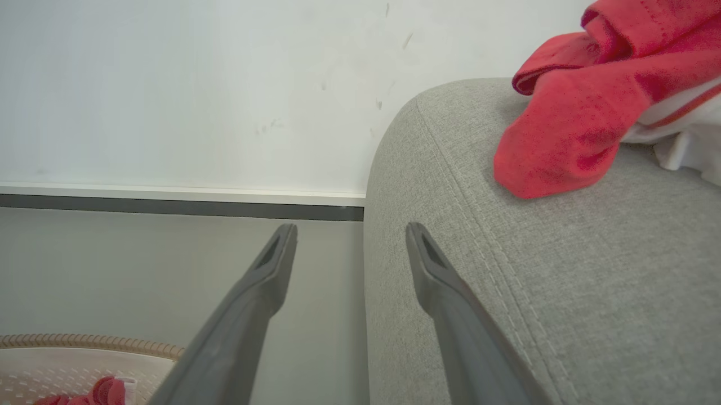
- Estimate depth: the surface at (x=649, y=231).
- About 9.9 cm.
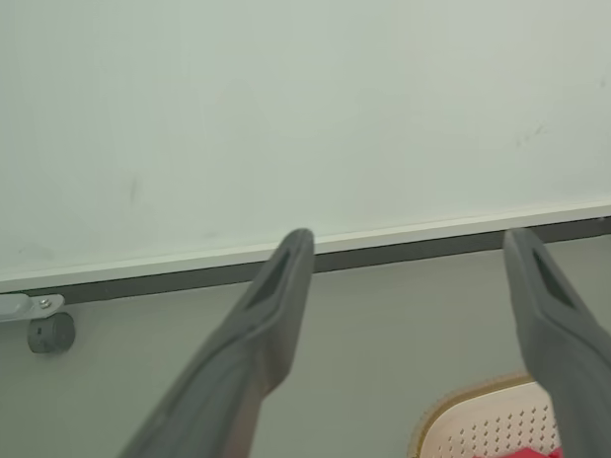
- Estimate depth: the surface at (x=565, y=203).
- About 70.3 cm.
